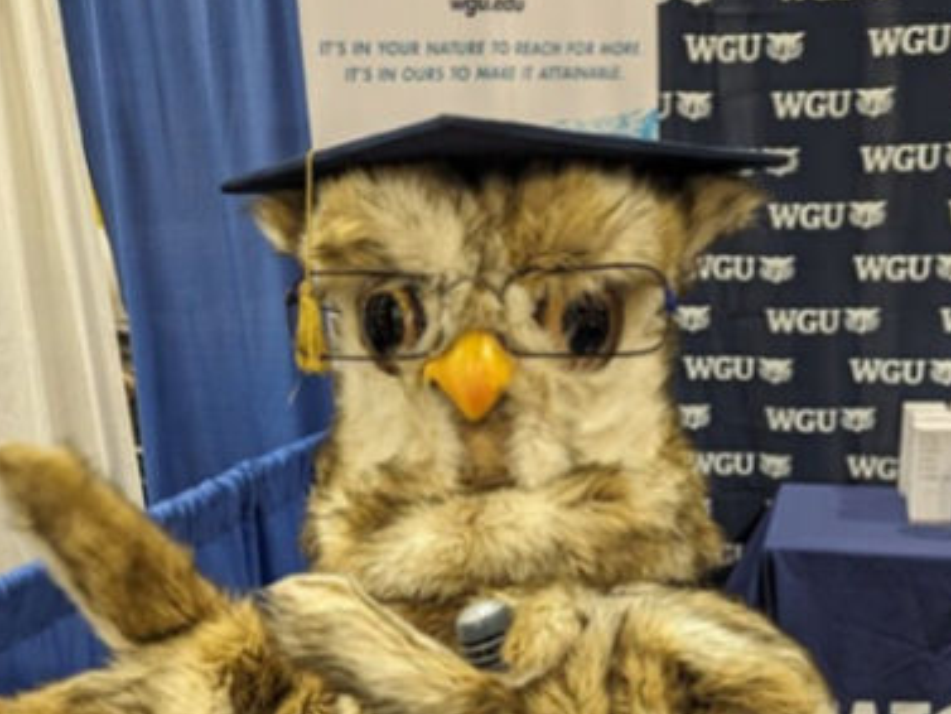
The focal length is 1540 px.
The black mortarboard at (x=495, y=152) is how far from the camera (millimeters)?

1250 mm

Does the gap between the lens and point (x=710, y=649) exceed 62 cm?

yes

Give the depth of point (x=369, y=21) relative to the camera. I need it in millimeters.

1340 mm

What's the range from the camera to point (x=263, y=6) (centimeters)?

229.1 cm

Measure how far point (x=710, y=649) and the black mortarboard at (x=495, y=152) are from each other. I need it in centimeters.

43.8 cm

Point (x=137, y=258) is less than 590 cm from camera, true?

yes

